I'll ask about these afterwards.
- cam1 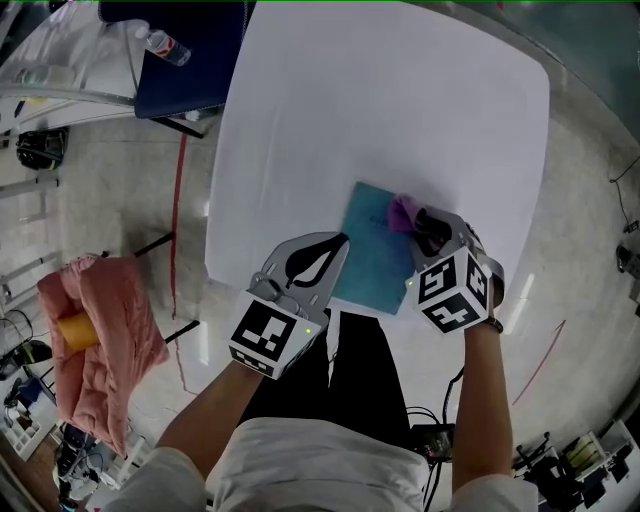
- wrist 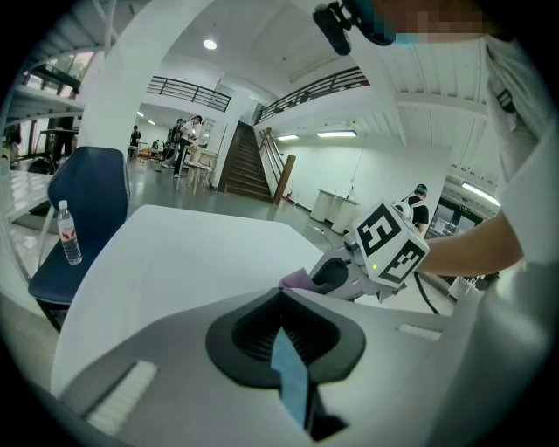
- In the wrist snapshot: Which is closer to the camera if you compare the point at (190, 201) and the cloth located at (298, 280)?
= cloth located at (298, 280)
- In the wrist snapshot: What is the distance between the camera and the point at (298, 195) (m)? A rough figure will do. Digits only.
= 3.9
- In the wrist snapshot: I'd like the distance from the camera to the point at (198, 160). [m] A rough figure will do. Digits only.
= 2.2
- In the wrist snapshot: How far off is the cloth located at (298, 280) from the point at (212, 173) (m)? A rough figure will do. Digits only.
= 2.7
